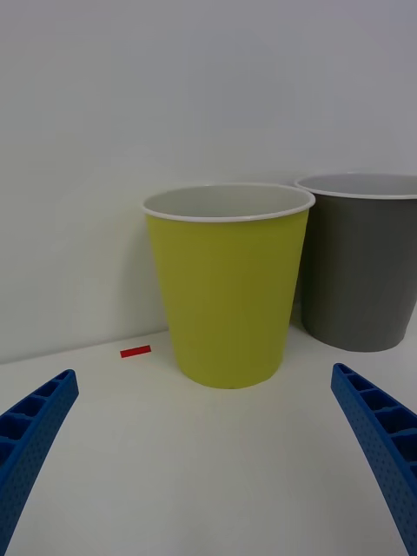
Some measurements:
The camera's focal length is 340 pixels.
Operator: How far does the camera sit from the bin at (228, 286) in centimetres?
Robot: 36.5 cm
Operator: Please compute the straight-line distance between the surface at (293, 36) and the bin at (228, 286). Use centimetres.
Robot: 37.2 cm
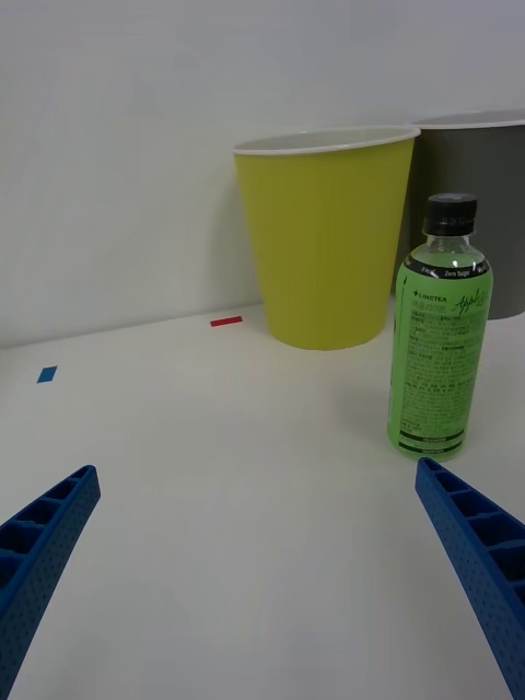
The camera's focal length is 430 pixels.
Operator: How far does the camera sit from the light green bin at (327, 235) in centimetres?
Robot: 44.2 cm
Operator: Please compute the straight-line distance between the bottle at (439, 340) and the light green bin at (327, 235). Use centimetres.
Robot: 19.4 cm
